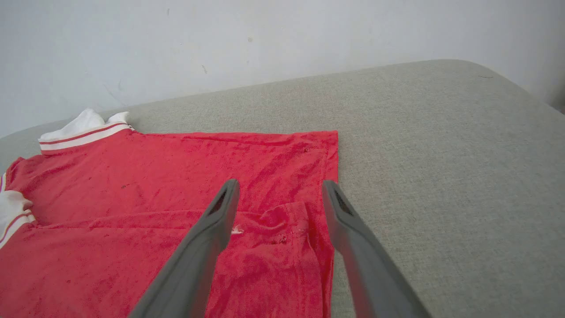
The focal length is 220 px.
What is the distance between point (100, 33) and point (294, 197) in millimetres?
578

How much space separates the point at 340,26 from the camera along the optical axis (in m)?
0.477

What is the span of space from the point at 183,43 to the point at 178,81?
10.1cm

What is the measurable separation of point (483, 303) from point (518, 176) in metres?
0.133

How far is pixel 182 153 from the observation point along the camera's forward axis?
269mm

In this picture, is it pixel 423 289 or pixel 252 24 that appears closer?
pixel 423 289

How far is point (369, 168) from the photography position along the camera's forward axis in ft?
0.728

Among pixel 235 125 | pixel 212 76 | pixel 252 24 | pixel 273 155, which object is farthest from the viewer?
pixel 212 76

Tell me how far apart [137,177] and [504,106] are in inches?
18.65

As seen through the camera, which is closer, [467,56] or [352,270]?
[352,270]

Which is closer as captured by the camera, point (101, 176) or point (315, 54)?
point (101, 176)

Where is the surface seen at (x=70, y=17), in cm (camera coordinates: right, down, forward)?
(-44.7, -30.0, 43.6)

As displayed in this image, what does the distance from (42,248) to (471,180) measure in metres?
0.421

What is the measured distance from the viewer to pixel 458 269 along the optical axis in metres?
0.157

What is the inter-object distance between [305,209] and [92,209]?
227mm

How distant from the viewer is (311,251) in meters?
0.164

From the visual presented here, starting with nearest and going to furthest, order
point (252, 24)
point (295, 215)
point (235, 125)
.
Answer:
point (295, 215) < point (235, 125) < point (252, 24)

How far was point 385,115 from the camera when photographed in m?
0.282

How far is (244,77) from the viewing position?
0.554 meters

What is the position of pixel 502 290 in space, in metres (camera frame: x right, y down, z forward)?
(0.159, 0.094, 0.145)

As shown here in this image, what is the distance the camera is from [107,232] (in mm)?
202

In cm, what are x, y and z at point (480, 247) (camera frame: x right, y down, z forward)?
(15.6, 6.9, 16.3)

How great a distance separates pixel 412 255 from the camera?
0.544 ft
